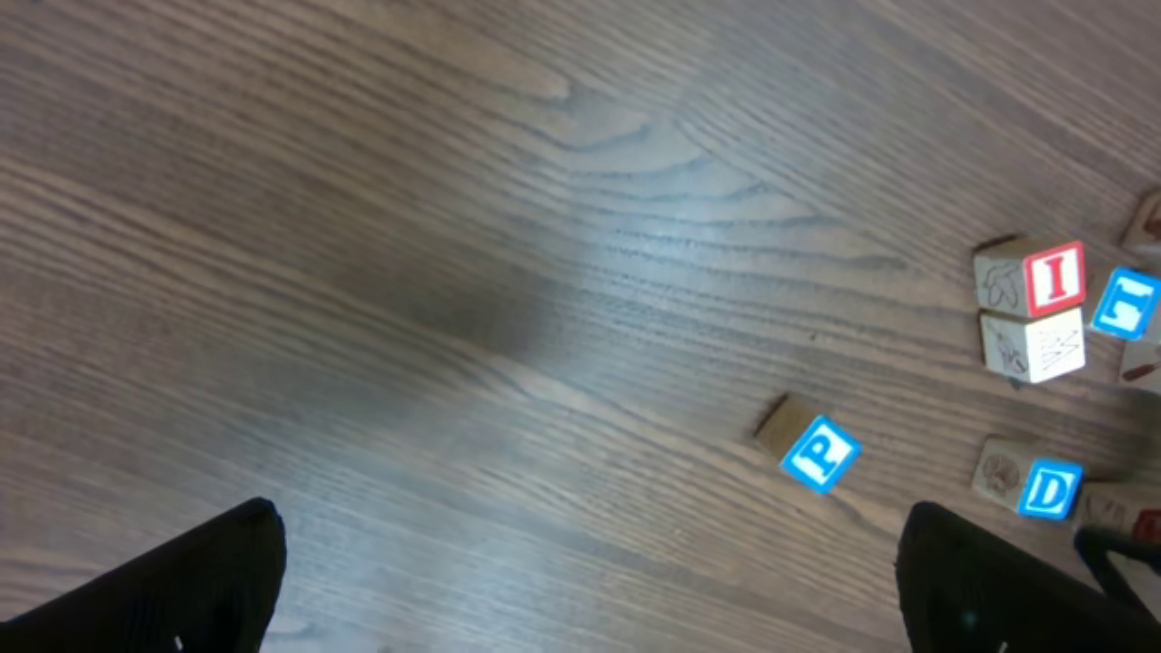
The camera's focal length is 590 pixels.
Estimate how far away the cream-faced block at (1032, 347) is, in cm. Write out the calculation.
Actual span ≈ 3.0 cm
Edge pixels: (1031, 321), (1034, 381)
Span in pixels = √((1034 − 1031)² + (381 − 321)²) = 60 px
Depth = focal length × actual span / span in pixels = 590 × 3.0 / 60 = 29.5 cm
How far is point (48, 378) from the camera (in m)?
0.246
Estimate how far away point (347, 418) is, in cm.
26.8
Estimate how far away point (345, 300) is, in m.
0.258
